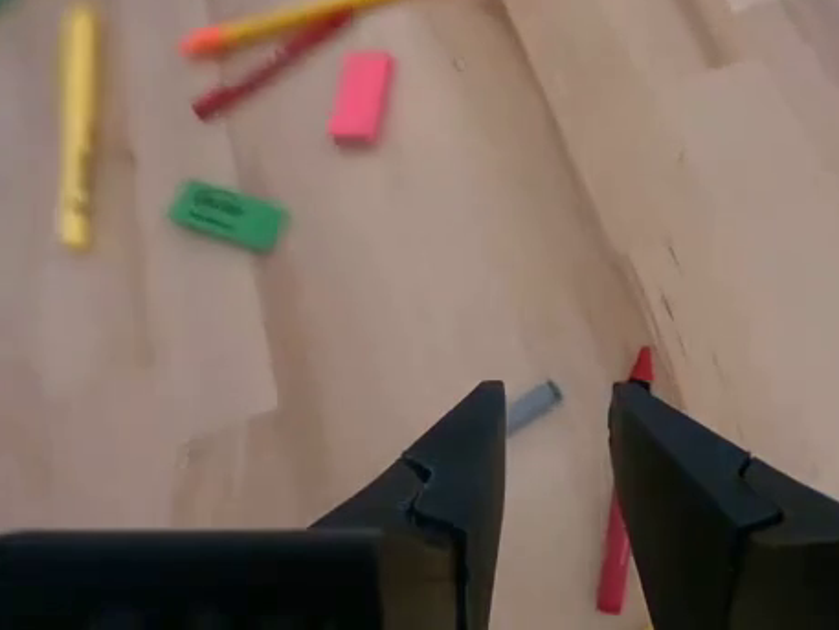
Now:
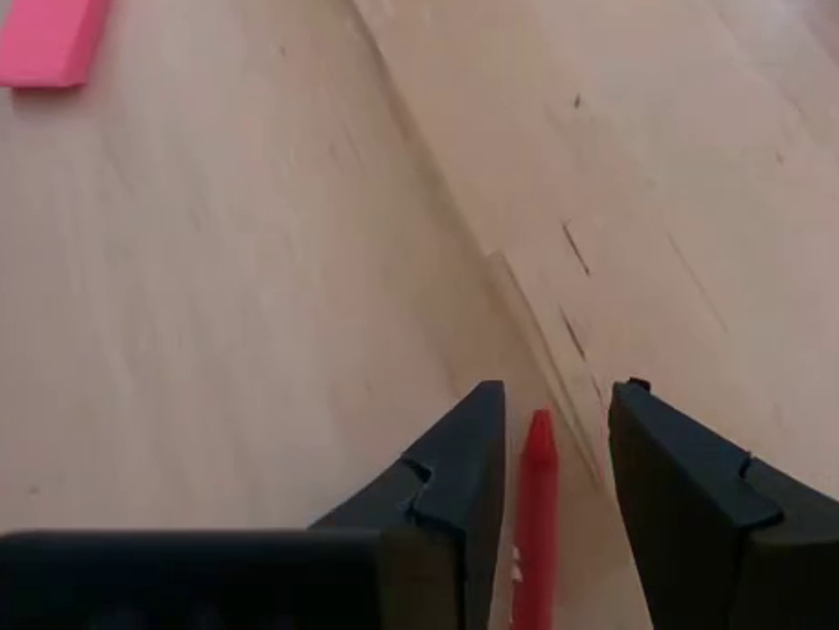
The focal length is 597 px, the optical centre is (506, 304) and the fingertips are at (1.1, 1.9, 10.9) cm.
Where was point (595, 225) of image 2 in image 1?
[688, 239]
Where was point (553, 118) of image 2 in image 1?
[665, 166]
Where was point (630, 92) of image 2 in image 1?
[719, 150]
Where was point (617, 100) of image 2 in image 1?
[710, 155]
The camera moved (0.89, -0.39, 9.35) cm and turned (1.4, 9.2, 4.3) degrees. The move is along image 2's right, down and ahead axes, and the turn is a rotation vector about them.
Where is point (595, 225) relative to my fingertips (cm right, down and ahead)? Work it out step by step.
Match in image 1: (688, 239)
Lens distortion: small
With the camera's turn undone = (688, 239) rotated by (-1.4, -9.2, -4.3) degrees = (582, 246)
Disparity in y = 246 - 225 = 21 px
Pixels from centre = 246 - 304 = -58 px
Depth = (focal length × move down - pixels from centre × move ahead) / disparity = (597 × (-0.39) - (-58) × 9.35) / 21 = (-232.83 - (-542.3)) / 21 = 309.47 / 21 = 14.7 cm
Right of the camera = (x - centre x) × depth / focal length = (595 - 506) × 14.7 / 597 = 2.2 cm
Down from the camera = (y - centre y) × depth / focal length = (225 - 304) × 14.7 / 597 = -1.9 cm
Offset = (right, down, depth) - fingertips = (2.2, -1.9, 14.7) - (1.1, 1.9, 10.9) = (1.1, -3.8, 3.8) cm
Between the fingers? no
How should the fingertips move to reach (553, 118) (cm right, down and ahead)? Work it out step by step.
Match in image 1: (665, 166)
Lens distortion: small
With the camera's turn undone = (665, 166) rotated by (-1.4, -9.2, -4.3) degrees = (555, 177)
Disparity in y = 177 - 118 = 59 px
Pixels from centre = 177 - 304 = -127 px
Depth = (focal length × move down - pixels from centre × move ahead) / disparity = (597 × (-0.39) - (-127) × 9.35) / 59 = (-232.83 - (-1187.45)) / 59 = 954.62 / 59 = 16.2 cm
Right of the camera = (x - centre x) × depth / focal length = (553 - 506) × 16.2 / 597 = 1.3 cm
Down from the camera = (y - centre y) × depth / focal length = (118 - 304) × 16.2 / 597 = -5.0 cm
Offset = (right, down, depth) - fingertips = (1.3, -5.0, 16.2) - (1.1, 1.9, 10.9) = (0.2, -6.9, 5.3) cm
Between the fingers? no
